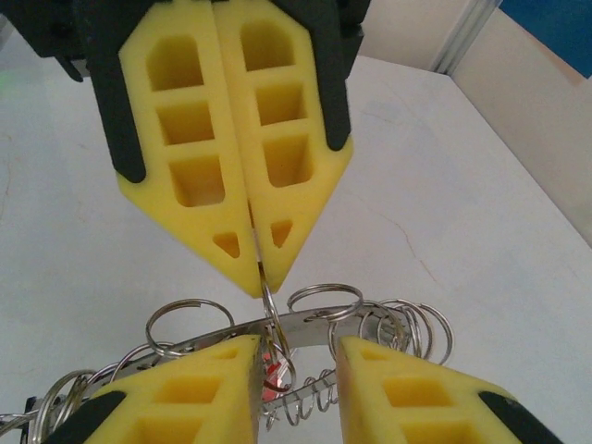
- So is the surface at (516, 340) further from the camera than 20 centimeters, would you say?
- yes
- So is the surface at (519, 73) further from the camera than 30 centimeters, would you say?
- yes
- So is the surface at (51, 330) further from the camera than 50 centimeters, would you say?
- no
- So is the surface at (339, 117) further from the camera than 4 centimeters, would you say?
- yes
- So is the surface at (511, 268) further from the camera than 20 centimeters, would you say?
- yes
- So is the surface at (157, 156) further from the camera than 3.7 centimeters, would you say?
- yes
